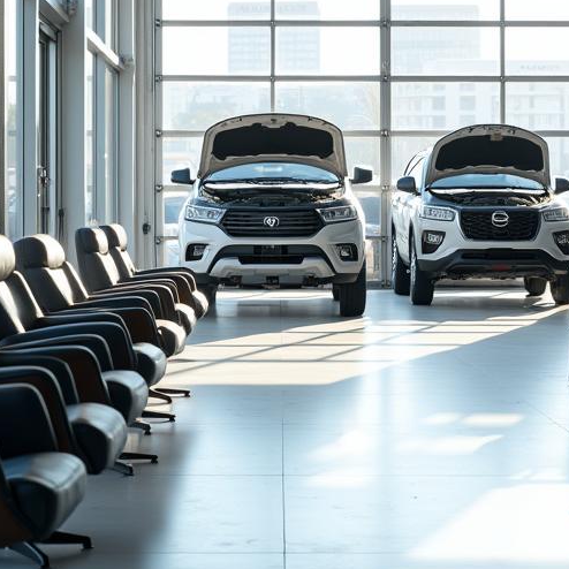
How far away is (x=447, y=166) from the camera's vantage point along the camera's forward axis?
41.1 ft

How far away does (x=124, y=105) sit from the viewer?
14.1 metres

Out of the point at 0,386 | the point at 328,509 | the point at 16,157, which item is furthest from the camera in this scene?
the point at 16,157

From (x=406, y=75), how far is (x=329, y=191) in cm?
474

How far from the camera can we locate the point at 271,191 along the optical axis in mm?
11155

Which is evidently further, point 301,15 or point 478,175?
point 301,15

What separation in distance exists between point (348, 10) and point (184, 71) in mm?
2119

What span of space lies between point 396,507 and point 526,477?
28.4 inches

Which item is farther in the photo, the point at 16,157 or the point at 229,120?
the point at 229,120

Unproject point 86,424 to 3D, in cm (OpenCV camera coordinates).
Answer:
(-55, 39, 368)

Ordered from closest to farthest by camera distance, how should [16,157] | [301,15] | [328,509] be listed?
[328,509]
[16,157]
[301,15]

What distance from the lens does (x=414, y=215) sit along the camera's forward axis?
40.7 ft

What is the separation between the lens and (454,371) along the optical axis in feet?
26.3

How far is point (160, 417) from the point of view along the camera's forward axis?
6.26m

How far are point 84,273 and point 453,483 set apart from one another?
3.09 m

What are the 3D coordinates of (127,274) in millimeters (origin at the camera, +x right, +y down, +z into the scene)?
(-958, -62, 7946)

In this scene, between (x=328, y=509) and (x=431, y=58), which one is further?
(x=431, y=58)

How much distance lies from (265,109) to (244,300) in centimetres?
296

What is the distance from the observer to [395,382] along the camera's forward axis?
749 cm

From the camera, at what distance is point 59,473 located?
10.1 feet

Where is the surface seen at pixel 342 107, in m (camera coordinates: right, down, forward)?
(0.71, -2.15, 15.63)

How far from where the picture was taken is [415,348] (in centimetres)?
922

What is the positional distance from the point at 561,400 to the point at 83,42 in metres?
5.21
